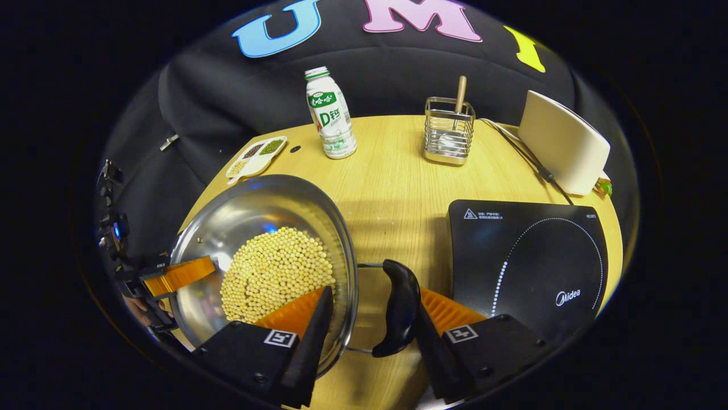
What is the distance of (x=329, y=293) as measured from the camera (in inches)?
5.01

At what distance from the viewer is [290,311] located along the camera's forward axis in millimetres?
95

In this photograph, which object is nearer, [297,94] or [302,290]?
[302,290]

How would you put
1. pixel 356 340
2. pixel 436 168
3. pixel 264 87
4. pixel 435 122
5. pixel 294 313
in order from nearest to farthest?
pixel 294 313
pixel 356 340
pixel 435 122
pixel 436 168
pixel 264 87

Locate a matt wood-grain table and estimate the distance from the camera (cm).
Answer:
(392, 188), 27.0 cm

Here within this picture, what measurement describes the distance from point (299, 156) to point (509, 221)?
0.402 m

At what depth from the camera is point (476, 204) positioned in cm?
16.7

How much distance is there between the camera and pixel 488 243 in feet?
0.453

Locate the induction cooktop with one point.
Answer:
(529, 256)

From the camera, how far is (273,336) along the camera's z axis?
0.193 feet

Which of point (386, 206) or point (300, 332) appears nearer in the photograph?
point (300, 332)

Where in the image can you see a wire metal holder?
[449,134]

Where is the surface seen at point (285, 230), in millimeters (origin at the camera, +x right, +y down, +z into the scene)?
(-97, 29, 209)

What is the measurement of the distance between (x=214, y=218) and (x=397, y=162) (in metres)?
0.310

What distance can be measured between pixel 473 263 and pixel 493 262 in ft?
0.068

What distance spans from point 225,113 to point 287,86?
27.5 centimetres

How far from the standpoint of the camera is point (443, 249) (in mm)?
194

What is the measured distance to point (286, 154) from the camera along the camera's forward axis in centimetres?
39.7

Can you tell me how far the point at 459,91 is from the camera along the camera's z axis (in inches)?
9.28

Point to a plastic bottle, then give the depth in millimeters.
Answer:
[330,114], 263 millimeters

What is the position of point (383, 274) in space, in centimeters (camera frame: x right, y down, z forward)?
(2.0, 8.0, 19.0)
